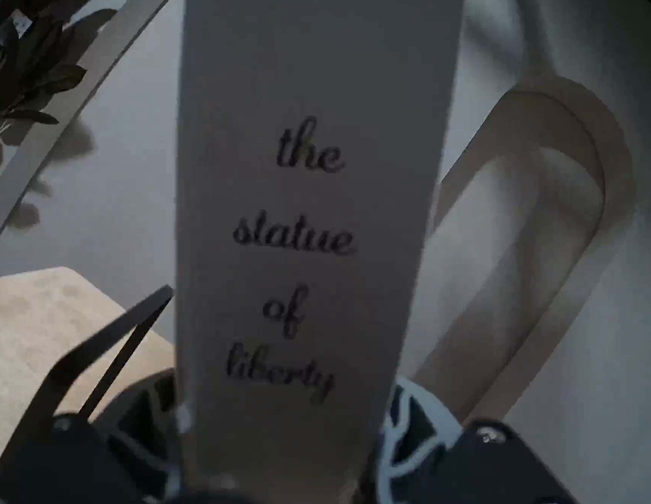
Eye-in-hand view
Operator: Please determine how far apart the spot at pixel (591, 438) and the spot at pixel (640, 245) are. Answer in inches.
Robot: About 34.0 in, straight-line.
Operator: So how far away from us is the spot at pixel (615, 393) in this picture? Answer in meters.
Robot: Depth: 1.512 m.
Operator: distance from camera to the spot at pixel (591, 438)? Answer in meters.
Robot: Approximately 1.504 m.
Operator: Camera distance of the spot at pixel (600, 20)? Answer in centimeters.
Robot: Looks like 143.3 cm.
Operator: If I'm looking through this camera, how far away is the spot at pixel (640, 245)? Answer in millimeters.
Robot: 1497 mm.
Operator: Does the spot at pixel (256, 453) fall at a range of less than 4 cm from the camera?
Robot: no
